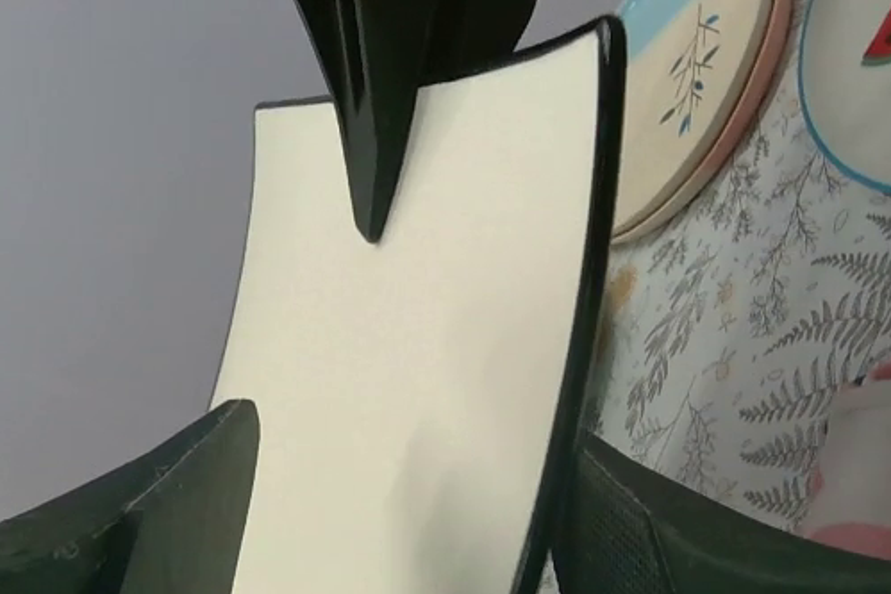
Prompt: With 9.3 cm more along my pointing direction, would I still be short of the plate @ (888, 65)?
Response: Yes

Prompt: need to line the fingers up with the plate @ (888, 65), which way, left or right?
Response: Looks like right.

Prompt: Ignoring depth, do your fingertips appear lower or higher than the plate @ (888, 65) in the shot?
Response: The fingertips are lower in the shot.

